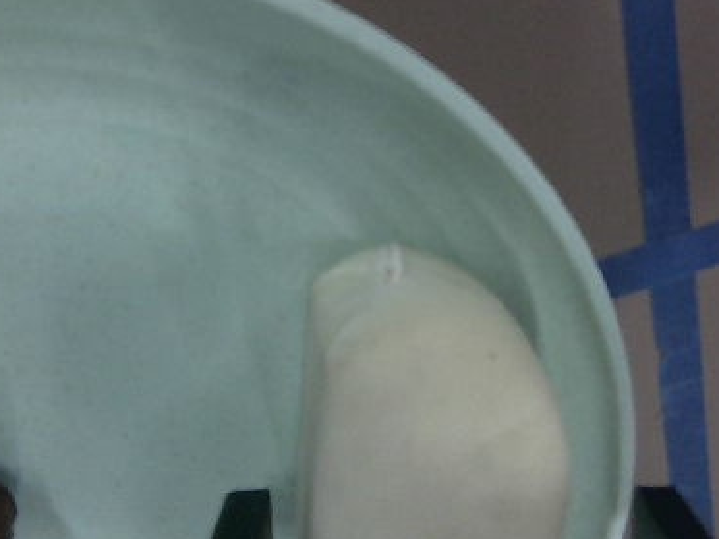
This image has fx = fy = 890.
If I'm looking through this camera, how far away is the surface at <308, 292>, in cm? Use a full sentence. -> In this image, the depth of the surface at <308, 292> is roughly 15.7 centimeters.
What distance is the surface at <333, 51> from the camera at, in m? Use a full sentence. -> In this image, the depth of the surface at <333, 51> is roughly 0.121 meters.
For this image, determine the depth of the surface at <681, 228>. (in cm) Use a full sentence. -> The camera sees the surface at <681, 228> at a depth of 17.2 centimeters.
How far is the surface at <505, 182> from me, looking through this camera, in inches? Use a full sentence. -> Measured from the camera, the surface at <505, 182> is 5.2 inches away.
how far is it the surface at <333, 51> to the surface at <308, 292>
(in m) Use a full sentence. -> Measured point to point, the surface at <333, 51> and the surface at <308, 292> are 0.050 meters apart.
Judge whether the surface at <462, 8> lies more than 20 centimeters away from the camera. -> no
